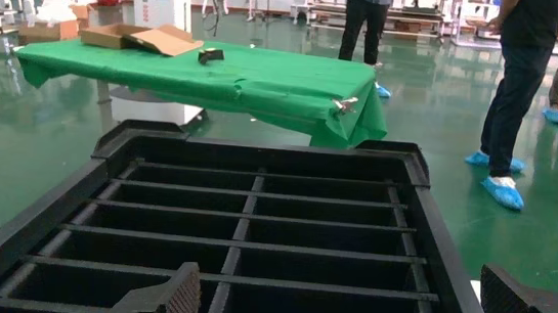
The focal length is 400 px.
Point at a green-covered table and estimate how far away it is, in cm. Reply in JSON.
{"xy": [205, 84], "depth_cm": 116.8}
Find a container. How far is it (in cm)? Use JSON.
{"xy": [256, 217], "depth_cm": 35.7}
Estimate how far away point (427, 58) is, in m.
5.30
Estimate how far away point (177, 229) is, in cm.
35.7
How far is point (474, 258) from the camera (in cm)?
163.3
